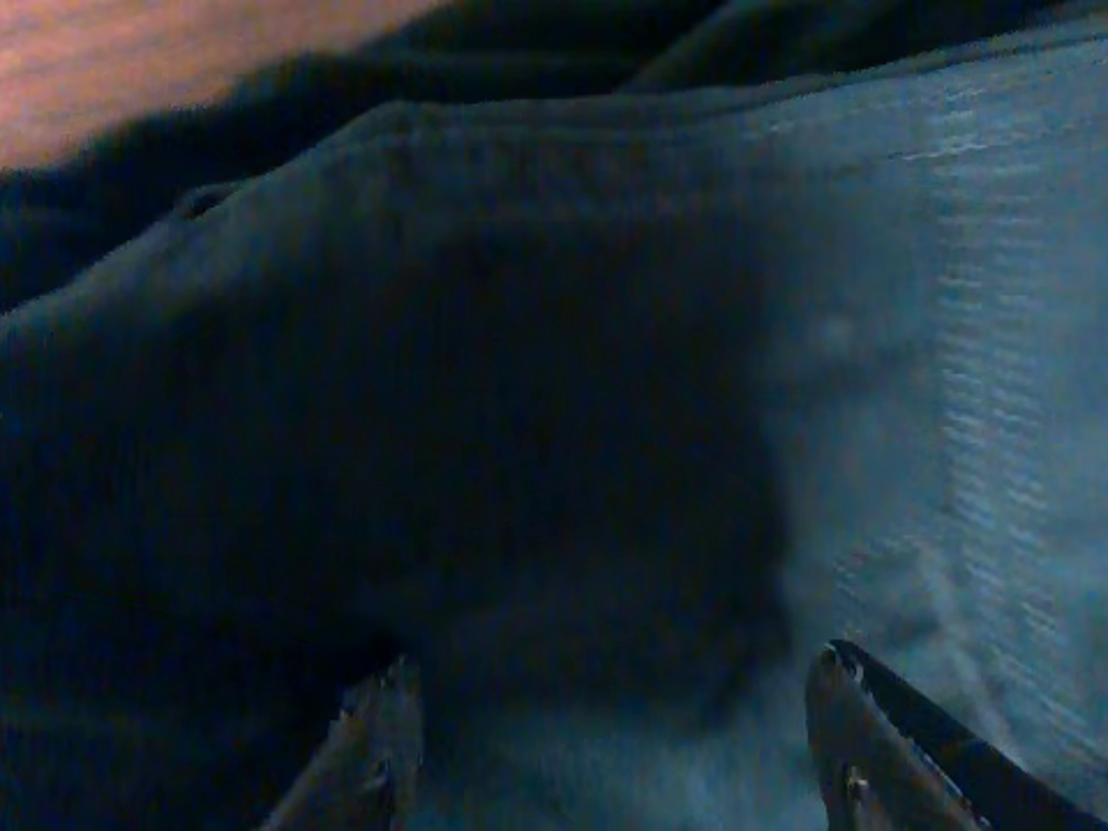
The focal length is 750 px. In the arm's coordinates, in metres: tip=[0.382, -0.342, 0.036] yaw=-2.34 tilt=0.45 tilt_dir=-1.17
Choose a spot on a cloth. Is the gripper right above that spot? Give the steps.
Cloth: at (813, 289)
Where the gripper would land: (574, 603)
Offset right in the picture: about 0.046 m
Offset up in the picture: about 0.056 m
Picture right, in the arm's axes = (cos(yaw), sin(yaw)) = (cos(-2.34), sin(-2.34)) = (-0.696, -0.718)
Picture up, in the arm's axes = (-sin(yaw), cos(yaw)) = (0.718, -0.696)
Move = offset right * picture right + offset up * picture up = 0.046 * (-0.696, -0.718) + 0.056 * (0.718, -0.696) = (0.008, -0.072) m
Goal = tip + move = (0.382, -0.342) + (0.008, -0.072) = (0.390, -0.414) m
Distance to move = sqrt(0.008^2 + (-0.072)^2) = 0.072 m
Lined up (within 0.02 m)? 0.072 >= 0.02, so no
